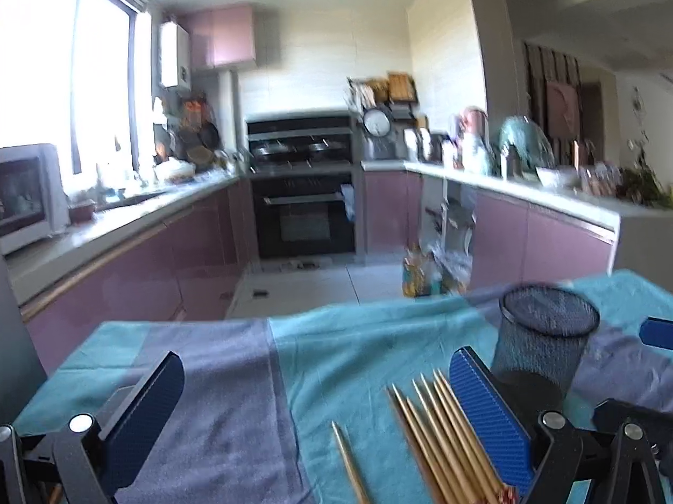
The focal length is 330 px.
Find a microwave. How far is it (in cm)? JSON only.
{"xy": [33, 220], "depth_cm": 57.7}
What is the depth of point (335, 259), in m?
2.55
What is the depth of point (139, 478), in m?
0.18
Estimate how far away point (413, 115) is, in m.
2.66
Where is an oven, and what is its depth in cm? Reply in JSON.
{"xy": [305, 215], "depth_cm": 243.1}
